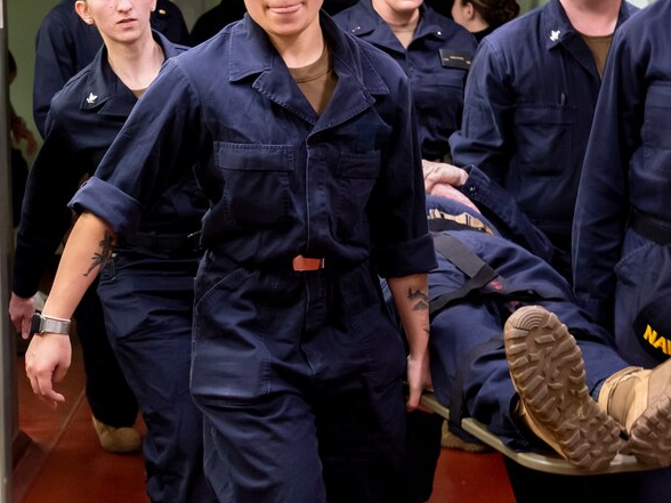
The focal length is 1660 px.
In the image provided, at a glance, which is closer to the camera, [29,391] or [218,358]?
[218,358]

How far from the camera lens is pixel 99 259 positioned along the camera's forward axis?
2876 mm

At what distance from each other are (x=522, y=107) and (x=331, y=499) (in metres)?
1.48

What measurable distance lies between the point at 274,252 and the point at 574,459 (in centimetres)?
63

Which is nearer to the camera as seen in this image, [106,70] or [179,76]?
[179,76]

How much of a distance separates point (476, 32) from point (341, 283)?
356 cm

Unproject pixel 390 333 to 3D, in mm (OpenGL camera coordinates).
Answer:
(101, -151, -3031)

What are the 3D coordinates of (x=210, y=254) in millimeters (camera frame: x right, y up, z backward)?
(-228, -6, -3027)

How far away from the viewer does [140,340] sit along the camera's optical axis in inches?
151

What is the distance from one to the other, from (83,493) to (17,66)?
4115 mm

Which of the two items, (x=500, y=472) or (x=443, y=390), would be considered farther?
(x=500, y=472)

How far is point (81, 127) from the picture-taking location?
156 inches

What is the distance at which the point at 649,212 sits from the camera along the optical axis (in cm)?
334

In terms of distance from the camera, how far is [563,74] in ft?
13.7

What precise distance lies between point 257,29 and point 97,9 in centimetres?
121

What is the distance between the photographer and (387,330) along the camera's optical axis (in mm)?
3023

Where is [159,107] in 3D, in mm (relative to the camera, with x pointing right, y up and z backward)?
(-310, 252, -2919)

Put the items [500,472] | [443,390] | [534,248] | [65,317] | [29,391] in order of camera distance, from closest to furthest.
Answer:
[65,317] < [443,390] < [534,248] < [500,472] < [29,391]

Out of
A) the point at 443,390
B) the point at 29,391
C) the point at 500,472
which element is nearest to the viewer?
the point at 443,390

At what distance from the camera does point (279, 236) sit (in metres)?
2.89

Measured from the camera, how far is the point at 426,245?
3.13 metres

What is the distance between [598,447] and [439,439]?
1963 mm

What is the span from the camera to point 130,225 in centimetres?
289
